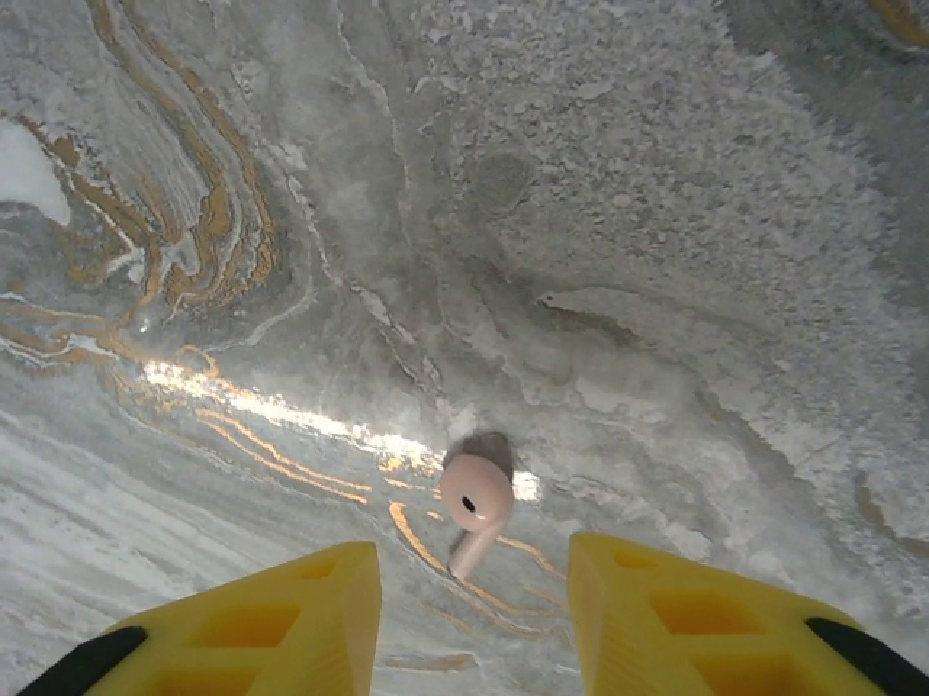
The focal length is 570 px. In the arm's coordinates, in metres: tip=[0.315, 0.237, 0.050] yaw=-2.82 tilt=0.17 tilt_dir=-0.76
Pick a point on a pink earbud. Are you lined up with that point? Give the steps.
Pink earbud: at (475, 500)
Where the gripper would land: (482, 472)
Error right in the picture ≈ -0.002 m
Error up in the picture ≈ -0.006 m
Picture right, in the arm's axes = (cos(yaw), sin(yaw)) = (cos(-2.82), sin(-2.82)) = (-0.949, -0.316)
Picture up, in the arm's axes = (-sin(yaw), cos(yaw)) = (0.316, -0.949)
Move = error right × picture right + error up × picture up = -0.002 × (-0.949, -0.316) + (-0.006) × (0.316, -0.949) = (0.000, 0.006) m
Target = tip + move = (0.315, 0.237) + (0.000, 0.006) = (0.315, 0.243) m
Distance to move = √(0.000² + 0.006²) = 0.006 m
Lined up (within 0.02 m)? 0.006 < 0.02, so yes
